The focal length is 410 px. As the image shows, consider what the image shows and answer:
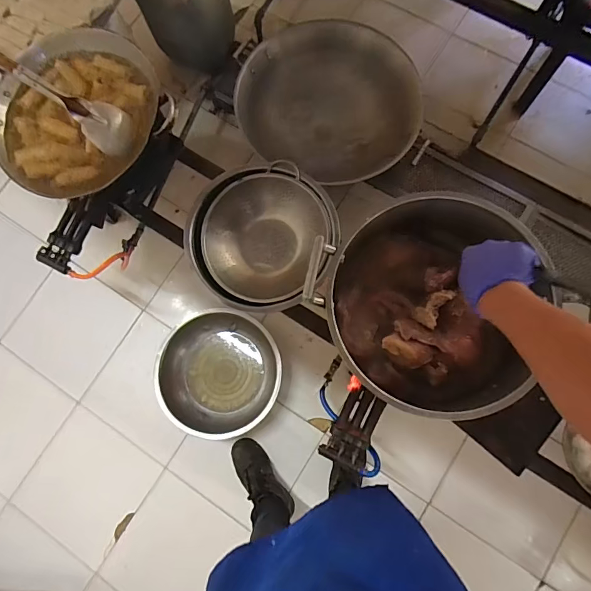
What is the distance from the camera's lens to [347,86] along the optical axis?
1453 mm

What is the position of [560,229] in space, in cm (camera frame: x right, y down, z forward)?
(91.3, -22.8, 140.2)

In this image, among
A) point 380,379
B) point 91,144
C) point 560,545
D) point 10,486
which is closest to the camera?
point 380,379

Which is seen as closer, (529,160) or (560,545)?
(560,545)

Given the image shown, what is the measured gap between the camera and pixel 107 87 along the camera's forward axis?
1.08 metres

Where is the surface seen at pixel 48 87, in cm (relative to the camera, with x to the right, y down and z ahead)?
(-59.1, -49.6, 97.1)

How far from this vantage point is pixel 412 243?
2.899 ft

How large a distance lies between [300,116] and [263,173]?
0.49 meters

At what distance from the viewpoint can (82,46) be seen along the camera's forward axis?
1073 mm

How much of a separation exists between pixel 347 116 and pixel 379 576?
4.728 feet

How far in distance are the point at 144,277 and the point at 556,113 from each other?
5.057ft

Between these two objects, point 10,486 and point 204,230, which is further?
point 10,486

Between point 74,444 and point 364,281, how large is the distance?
115.3 cm

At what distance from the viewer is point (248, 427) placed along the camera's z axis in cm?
130.7

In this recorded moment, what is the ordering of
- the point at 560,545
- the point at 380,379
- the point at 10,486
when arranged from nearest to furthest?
1. the point at 380,379
2. the point at 560,545
3. the point at 10,486

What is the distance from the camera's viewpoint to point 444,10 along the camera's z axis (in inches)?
58.45

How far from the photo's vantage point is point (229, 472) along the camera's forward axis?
1.32m

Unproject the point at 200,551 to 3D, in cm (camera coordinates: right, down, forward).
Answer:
(-30.6, 81.9, 130.1)

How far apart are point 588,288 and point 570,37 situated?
0.79 metres

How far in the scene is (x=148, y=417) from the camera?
139.8 centimetres

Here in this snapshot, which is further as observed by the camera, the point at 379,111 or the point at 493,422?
the point at 379,111

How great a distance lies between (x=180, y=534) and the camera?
1.31 meters

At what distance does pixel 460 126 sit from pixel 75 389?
1606 mm
